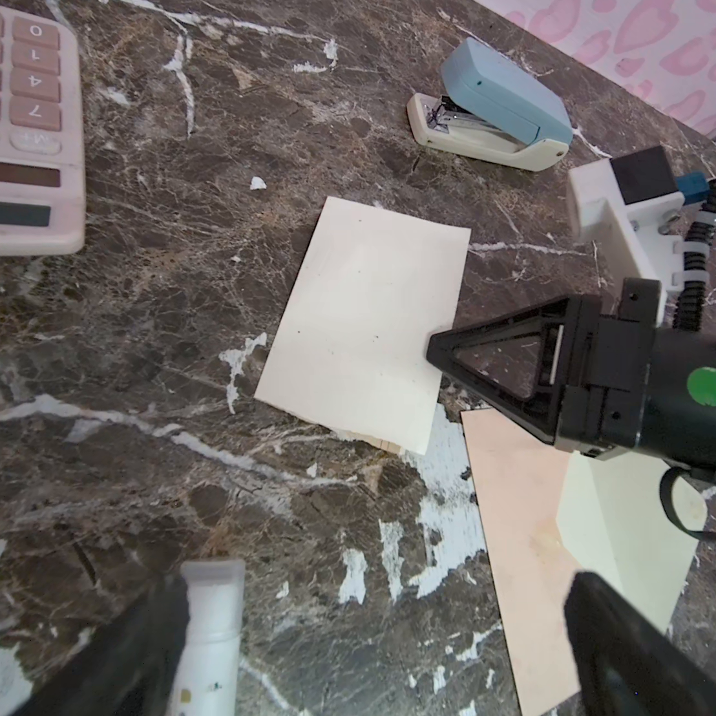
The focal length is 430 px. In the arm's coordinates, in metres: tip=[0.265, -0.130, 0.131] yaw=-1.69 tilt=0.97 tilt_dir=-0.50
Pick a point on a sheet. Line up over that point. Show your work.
Sheet: at (351, 374)
Where the gripper would land: (249, 575)
Error right in the image ≈ 0.049 m
Error up in the image ≈ 0.094 m
Image right, in the arm's axes = (cos(yaw), sin(yaw)) = (cos(-1.69), sin(-1.69)) = (-0.119, -0.993)
Image up, in the arm's axes = (-sin(yaw), cos(yaw)) = (0.993, -0.119)
Move = error right × image right + error up × image up = 0.049 × (-0.119, -0.993) + 0.094 × (0.993, -0.119) = (0.088, -0.060) m
Target = tip + move = (0.265, -0.130) + (0.088, -0.060) = (0.353, -0.190) m
Length of the move = √(0.088² + (-0.060)²) = 0.107 m
Lined up already (within 0.02 m)? 0.107 ≥ 0.02, so no
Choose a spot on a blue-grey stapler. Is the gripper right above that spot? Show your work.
Blue-grey stapler: at (502, 121)
Where the gripper would land: (249, 575)
Error right in the image ≈ 0.160 m
Error up in the image ≈ 0.296 m
Image right, in the arm's axes = (cos(yaw), sin(yaw)) = (cos(-1.69), sin(-1.69)) = (-0.119, -0.993)
Image up, in the arm's axes = (-sin(yaw), cos(yaw)) = (0.993, -0.119)
Move = error right × image right + error up × image up = 0.160 × (-0.119, -0.993) + 0.296 × (0.993, -0.119) = (0.275, -0.194) m
Target = tip + move = (0.265, -0.130) + (0.275, -0.194) = (0.540, -0.324) m
Length of the move = √(0.275² + (-0.194)²) = 0.337 m
Lined up (within 0.02 m)? 0.337 ≥ 0.02, so no
